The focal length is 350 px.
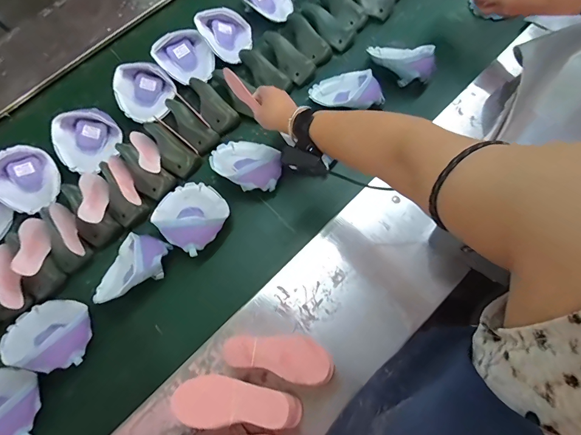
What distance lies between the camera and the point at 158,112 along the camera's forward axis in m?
0.831

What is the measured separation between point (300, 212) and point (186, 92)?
0.428 meters

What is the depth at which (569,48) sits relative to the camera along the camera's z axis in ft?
2.471

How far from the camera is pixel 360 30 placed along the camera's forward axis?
0.900 m

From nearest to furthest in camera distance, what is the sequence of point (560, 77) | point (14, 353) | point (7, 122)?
point (14, 353) → point (560, 77) → point (7, 122)

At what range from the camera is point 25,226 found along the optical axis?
0.716 meters

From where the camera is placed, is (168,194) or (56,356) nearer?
(56,356)

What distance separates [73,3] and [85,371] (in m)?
1.016

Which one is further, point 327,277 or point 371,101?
point 371,101

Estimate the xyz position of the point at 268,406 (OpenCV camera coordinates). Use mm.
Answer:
(-29, 257, 471)

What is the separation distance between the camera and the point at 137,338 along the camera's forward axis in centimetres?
64.1

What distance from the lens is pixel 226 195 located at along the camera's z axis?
2.362 ft

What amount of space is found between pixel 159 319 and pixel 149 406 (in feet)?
0.474

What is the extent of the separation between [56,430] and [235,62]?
0.828 meters

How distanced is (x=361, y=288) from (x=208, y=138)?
0.453 metres

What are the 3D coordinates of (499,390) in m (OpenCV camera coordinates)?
(0.144, 0.120, 0.239)

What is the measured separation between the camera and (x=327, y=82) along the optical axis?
81.3 cm

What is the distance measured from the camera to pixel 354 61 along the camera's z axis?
0.853 metres

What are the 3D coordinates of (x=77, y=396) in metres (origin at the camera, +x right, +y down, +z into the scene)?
(-0.364, 0.306, 0.591)

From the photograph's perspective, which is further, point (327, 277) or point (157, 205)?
point (157, 205)

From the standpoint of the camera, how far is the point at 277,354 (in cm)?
52.8

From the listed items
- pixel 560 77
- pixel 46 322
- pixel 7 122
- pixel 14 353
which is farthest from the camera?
pixel 7 122

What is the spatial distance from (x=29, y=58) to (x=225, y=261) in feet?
2.684
